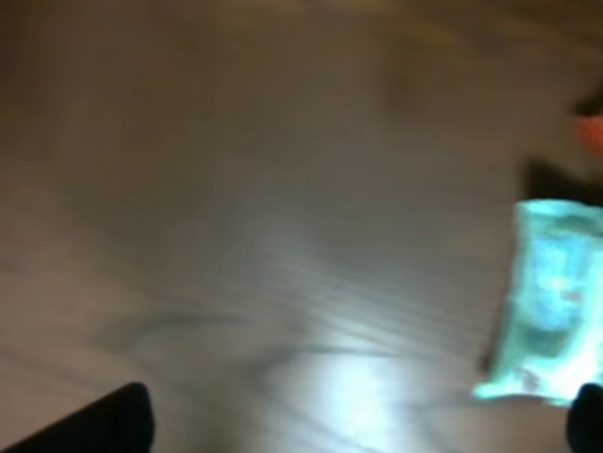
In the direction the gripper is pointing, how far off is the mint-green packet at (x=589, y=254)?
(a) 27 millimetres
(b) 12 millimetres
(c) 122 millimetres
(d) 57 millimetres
(c)

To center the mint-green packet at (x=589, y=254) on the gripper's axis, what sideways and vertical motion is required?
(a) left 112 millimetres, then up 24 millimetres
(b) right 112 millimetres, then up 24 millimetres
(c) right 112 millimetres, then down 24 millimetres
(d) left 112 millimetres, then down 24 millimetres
(c)

